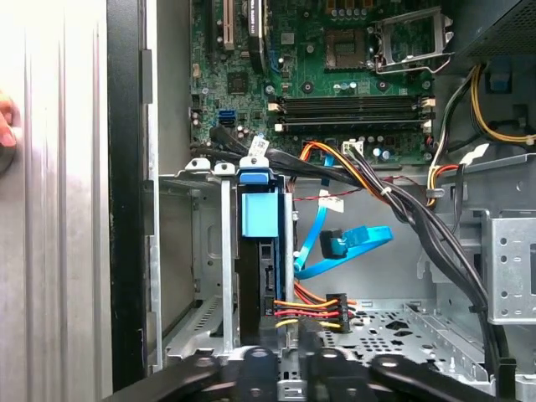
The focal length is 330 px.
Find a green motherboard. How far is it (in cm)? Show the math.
Position in the image: (319, 41)
Edges: (191, 81), (432, 84)
Size in the image = sqrt((432 - 191)^2 + (84 - 81)^2) = 241 px
Real size ≈ 24.2 cm
Depth = focal length * real size / size in the image = 330 * 24.2 / 241 = 33.1 cm
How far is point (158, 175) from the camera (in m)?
0.193
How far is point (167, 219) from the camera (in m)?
0.279
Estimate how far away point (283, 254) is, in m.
0.210
